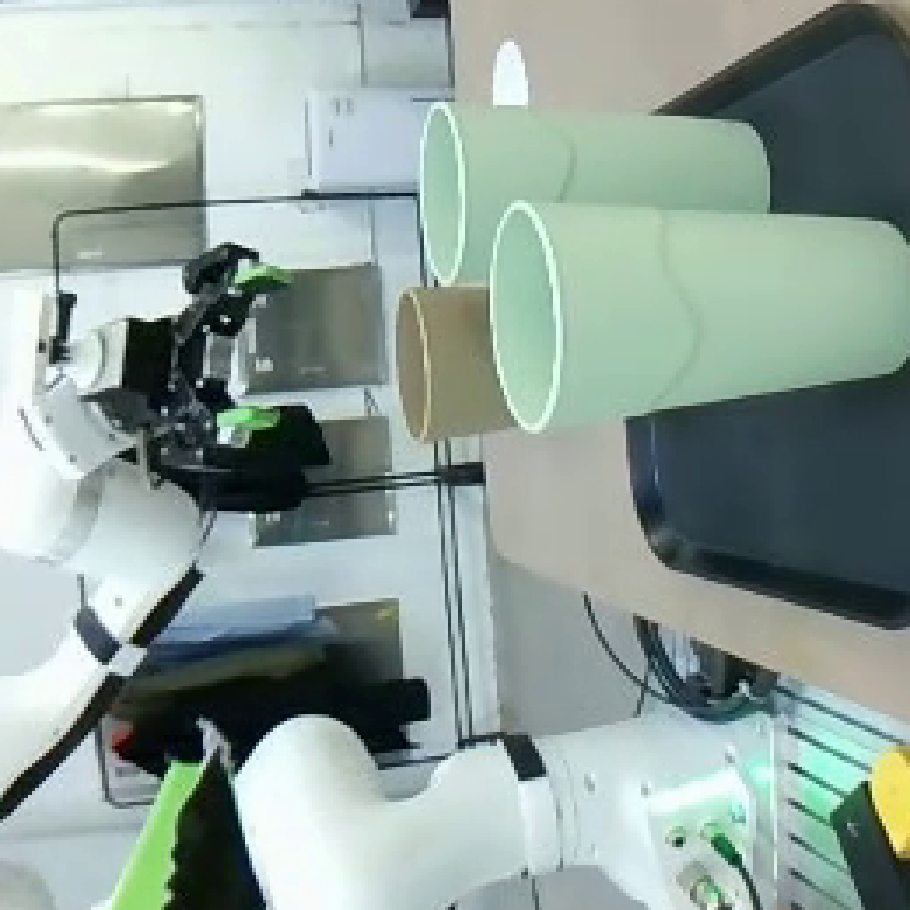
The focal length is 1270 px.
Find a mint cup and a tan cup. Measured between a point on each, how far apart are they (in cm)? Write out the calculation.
Mint cup: at (628, 309), depth ≈ 44.4 cm
Tan cup: at (449, 376), depth ≈ 66.6 cm
Offset in the image plane ≈ 8.5 cm
Depth offset = 66.6 - 44.4 = 22.2 cm
Straight-line distance = √(offset in the image plane² + depth offset²) = √(8.5² + 22.2²) = 23.8 cm
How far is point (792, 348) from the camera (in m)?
0.478
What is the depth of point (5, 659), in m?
3.980
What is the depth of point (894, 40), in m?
0.478
